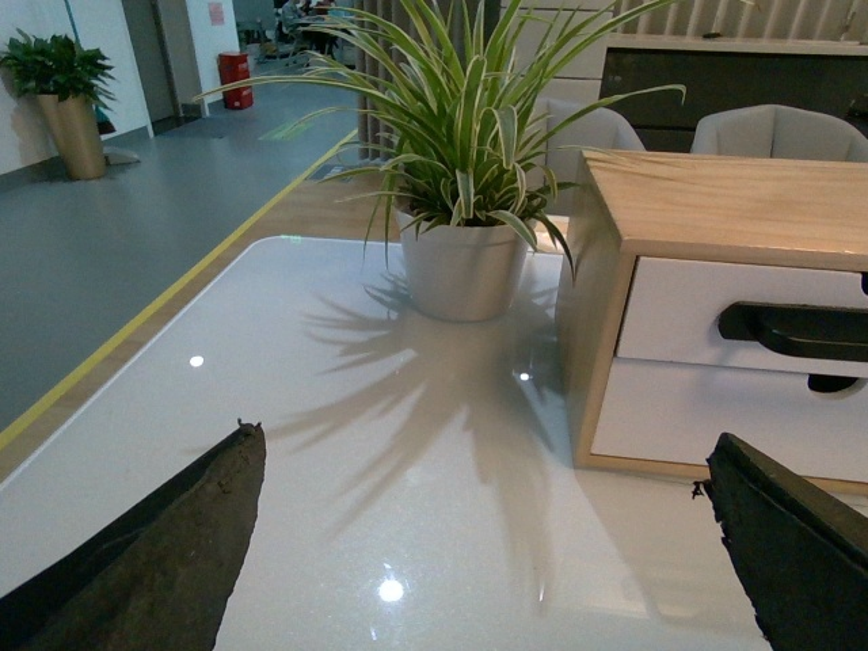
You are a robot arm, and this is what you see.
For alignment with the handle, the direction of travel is right.
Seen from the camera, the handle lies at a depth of 344 millimeters.
